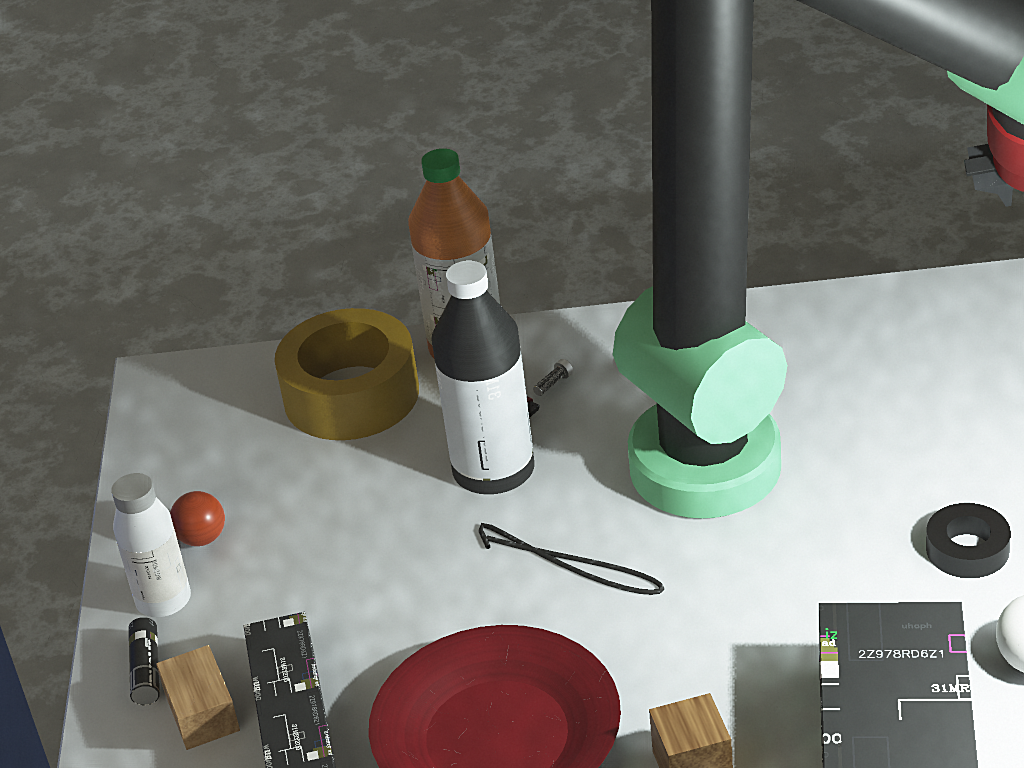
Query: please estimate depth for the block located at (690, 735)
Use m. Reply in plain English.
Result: The block located at (690, 735) lies at roughly 1.46m from the camera.
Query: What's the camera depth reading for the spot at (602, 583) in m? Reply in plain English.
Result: By my estimate, the spot at (602, 583) is 1.64m from the camera.
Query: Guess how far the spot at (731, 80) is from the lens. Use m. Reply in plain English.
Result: In this image, the depth of the spot at (731, 80) is roughly 1.48m.
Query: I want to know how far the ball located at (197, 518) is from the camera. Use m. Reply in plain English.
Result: The photo places the ball located at (197, 518) at a depth of 1.69m.
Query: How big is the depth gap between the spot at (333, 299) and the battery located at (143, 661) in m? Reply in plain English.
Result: Compared with the battery located at (143, 661), the spot at (333, 299) is farther from the lens by 1.63m.
